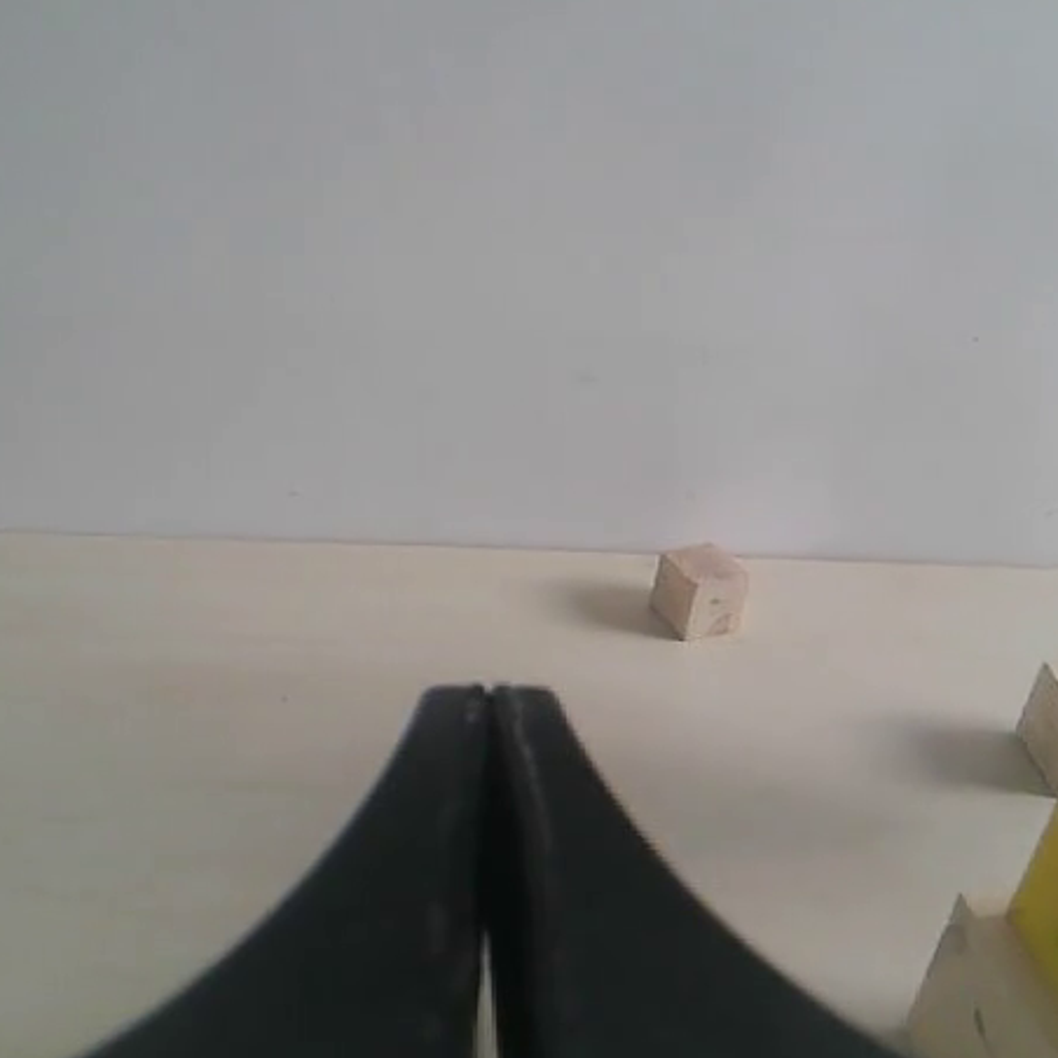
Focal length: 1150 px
Is the small wood cube at x=703, y=581 too wide to grasp if the fingers open to 100 mm?
a: Yes
b: No

b

Give the horizontal direction the small wood cube at x=703, y=581 has to move in to be centred in the image.
a: right
b: left

b

